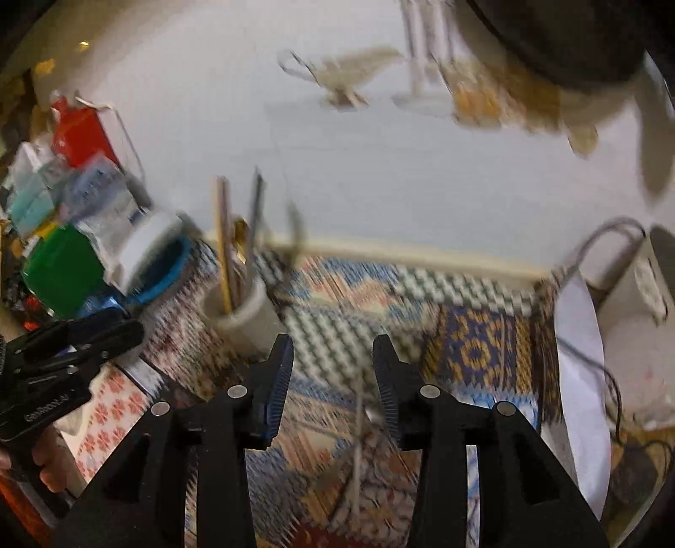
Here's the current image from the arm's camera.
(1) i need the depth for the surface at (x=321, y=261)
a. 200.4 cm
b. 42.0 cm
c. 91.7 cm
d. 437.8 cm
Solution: b
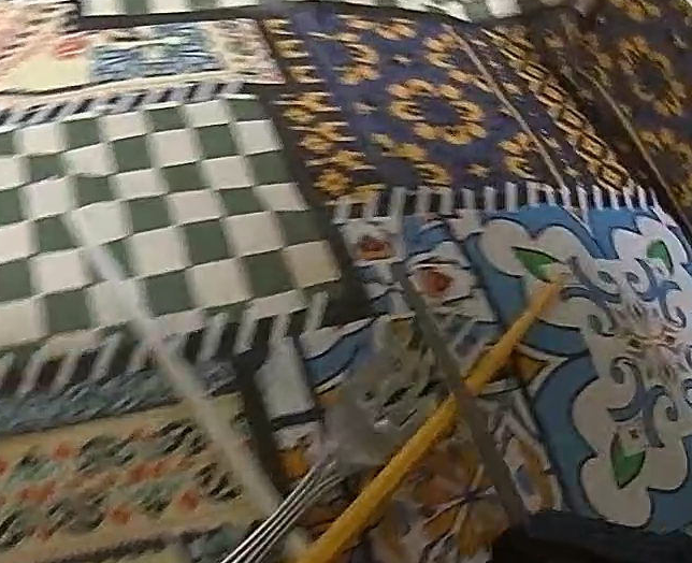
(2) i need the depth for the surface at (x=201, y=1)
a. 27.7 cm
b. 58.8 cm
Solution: a
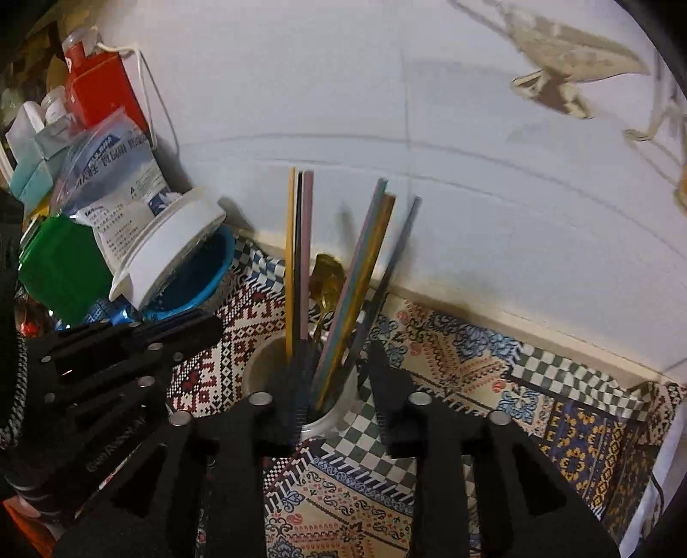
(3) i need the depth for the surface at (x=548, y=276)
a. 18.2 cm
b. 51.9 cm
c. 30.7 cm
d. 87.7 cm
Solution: a
